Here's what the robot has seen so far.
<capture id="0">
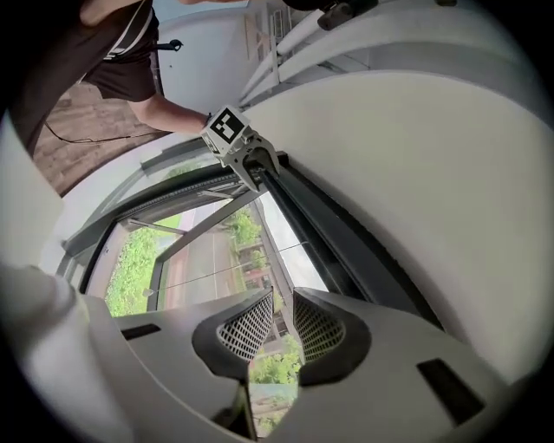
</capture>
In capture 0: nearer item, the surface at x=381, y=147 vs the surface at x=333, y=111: The surface at x=381, y=147.
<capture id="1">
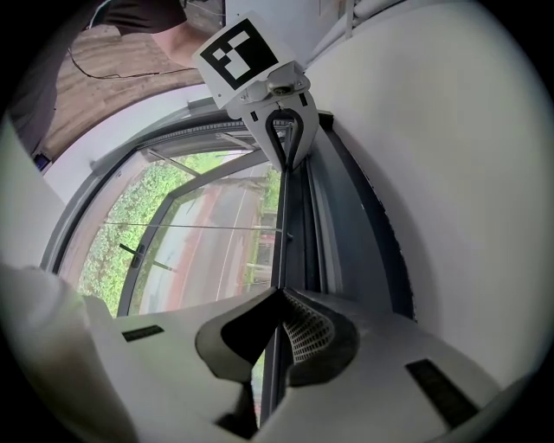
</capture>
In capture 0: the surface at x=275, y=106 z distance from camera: 18.2 inches.
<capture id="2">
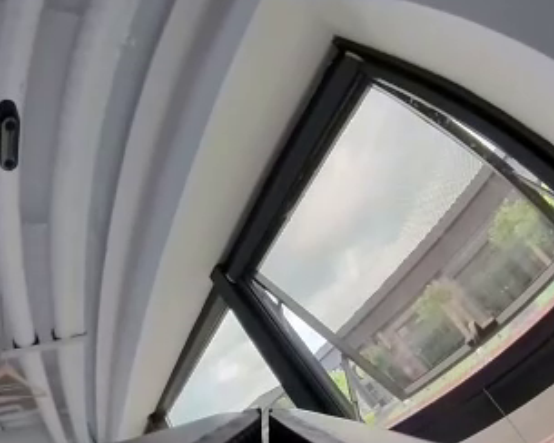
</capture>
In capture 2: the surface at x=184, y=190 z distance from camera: 29.2 inches.
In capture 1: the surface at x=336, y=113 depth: 12.4 inches.
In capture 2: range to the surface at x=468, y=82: 18.8 inches.
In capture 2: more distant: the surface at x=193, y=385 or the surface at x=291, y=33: The surface at x=193, y=385.
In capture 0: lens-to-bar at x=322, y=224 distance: 10.4 inches.
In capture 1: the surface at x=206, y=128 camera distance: 14.1 inches.
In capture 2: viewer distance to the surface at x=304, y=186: 34.2 inches.
